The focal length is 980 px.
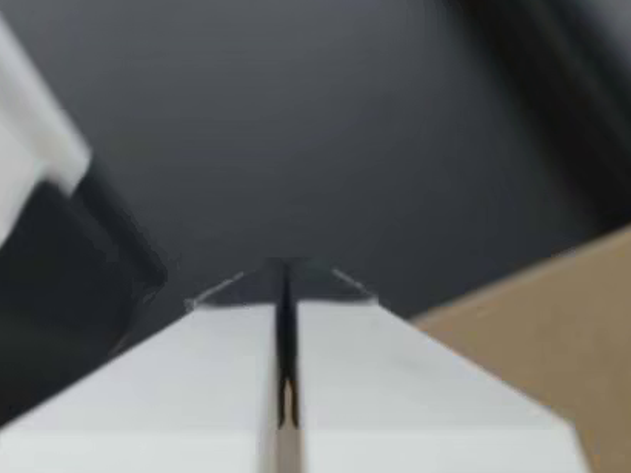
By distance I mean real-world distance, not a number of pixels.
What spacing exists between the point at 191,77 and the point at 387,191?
84 millimetres

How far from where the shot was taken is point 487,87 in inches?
14.99

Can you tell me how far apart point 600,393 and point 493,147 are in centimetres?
18.6

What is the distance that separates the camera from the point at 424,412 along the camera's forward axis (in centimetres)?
7.0

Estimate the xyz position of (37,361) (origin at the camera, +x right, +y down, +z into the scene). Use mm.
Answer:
(-88, 39, 305)

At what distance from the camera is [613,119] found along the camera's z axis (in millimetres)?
372

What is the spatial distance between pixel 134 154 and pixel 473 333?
0.599 ft

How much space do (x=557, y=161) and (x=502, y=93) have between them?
0.034 meters

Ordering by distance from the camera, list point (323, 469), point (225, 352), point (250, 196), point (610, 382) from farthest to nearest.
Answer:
point (250, 196) → point (610, 382) → point (225, 352) → point (323, 469)

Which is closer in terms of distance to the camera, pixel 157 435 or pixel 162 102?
pixel 157 435

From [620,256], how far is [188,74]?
0.659 ft

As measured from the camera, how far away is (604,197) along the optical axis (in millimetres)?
364

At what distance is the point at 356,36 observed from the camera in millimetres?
384

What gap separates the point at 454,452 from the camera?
64mm

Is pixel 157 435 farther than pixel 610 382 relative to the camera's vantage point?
No

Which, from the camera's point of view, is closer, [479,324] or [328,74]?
[479,324]

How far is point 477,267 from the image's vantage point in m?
0.344

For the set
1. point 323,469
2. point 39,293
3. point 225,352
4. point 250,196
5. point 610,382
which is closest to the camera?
point 323,469

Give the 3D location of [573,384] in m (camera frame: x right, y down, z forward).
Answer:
(0.051, 0.029, 0.195)

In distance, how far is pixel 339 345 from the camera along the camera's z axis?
8.7 centimetres

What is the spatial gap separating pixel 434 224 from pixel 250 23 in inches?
4.17

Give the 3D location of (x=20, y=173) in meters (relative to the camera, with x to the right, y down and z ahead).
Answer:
(-0.040, -0.009, 0.133)

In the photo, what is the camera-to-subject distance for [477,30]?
1.288 feet
